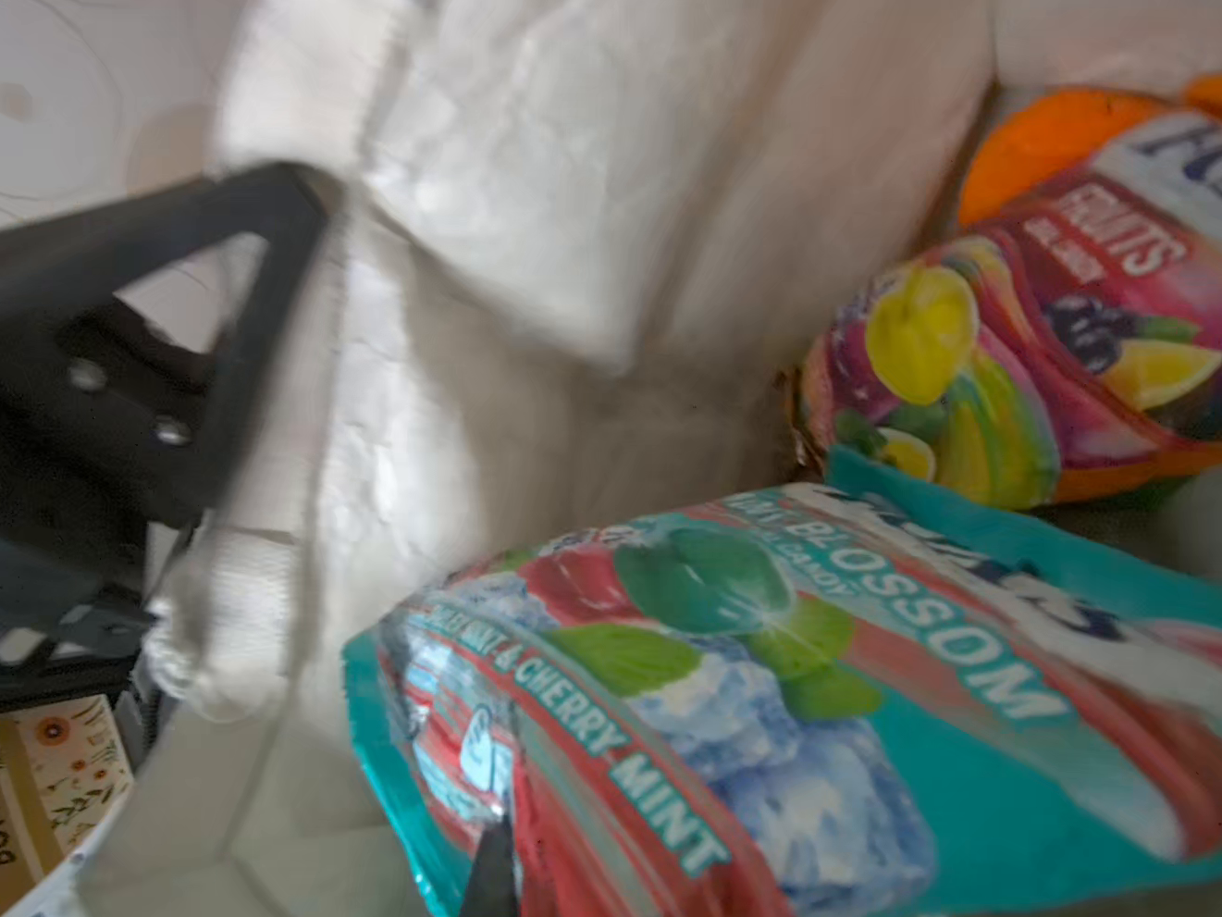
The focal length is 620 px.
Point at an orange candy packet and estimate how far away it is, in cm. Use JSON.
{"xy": [1158, 316], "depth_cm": 15.4}
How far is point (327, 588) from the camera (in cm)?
17.0
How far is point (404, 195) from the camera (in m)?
0.14
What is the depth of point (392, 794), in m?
0.10
